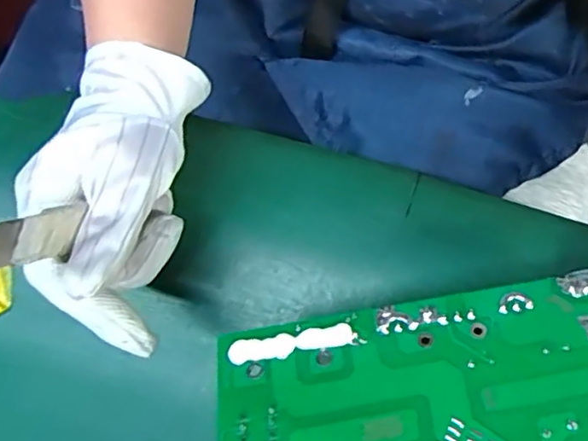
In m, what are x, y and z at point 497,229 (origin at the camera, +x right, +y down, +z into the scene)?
(0.115, 0.005, 0.327)

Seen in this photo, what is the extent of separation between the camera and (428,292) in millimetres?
321

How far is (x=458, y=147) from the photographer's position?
40.4 cm

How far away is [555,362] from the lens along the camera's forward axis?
219mm

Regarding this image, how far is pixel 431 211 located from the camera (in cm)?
33.2

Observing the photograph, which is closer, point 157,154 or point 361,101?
point 157,154

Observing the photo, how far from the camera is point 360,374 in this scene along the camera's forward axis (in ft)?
0.76

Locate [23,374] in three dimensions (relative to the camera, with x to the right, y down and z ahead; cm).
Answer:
(-14.0, 8.0, 35.8)

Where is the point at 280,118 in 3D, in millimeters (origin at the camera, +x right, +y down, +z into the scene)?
(-10, -88, 518)

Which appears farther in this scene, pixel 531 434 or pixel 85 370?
pixel 85 370

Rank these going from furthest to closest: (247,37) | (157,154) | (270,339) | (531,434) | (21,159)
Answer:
(247,37) > (21,159) > (157,154) > (270,339) > (531,434)

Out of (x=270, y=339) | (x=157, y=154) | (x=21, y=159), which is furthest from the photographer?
(x=21, y=159)

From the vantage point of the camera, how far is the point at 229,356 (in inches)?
9.63

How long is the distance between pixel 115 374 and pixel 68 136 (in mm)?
140

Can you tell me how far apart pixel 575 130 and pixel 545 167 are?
0.04 meters

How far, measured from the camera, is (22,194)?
0.28 meters

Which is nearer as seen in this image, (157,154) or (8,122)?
(157,154)

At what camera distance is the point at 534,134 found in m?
0.41

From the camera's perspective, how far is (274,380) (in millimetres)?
237

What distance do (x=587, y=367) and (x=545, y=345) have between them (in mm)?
17

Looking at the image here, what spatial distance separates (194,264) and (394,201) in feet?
0.38

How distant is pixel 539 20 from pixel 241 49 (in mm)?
240

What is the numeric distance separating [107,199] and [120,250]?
25 millimetres
